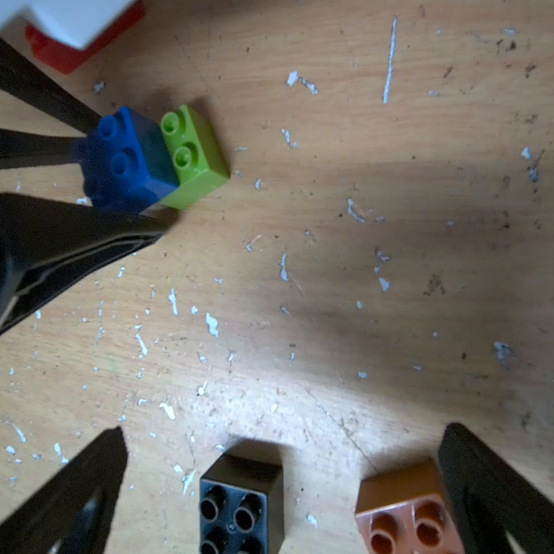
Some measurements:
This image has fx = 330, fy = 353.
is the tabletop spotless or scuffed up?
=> scuffed and marked
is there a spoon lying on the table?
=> no, there's no spoon
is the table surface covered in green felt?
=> no, it's a bare wood-look surface
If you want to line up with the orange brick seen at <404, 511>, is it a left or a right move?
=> right
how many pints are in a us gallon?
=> there are 8 pints in a us gallon.
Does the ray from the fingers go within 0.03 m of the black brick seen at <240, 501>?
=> nope
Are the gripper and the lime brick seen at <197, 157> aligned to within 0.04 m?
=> nope
